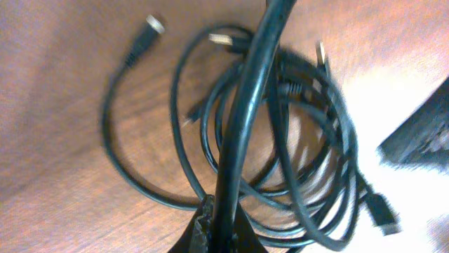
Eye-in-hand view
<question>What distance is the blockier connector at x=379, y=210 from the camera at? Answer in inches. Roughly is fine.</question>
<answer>approximately 8 in</answer>
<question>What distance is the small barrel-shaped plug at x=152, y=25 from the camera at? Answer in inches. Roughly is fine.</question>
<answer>approximately 8 in</answer>
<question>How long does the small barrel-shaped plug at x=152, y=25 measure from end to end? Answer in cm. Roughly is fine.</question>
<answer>approximately 4 cm</answer>
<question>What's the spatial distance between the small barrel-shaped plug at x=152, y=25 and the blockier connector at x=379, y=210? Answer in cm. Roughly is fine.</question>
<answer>approximately 25 cm</answer>
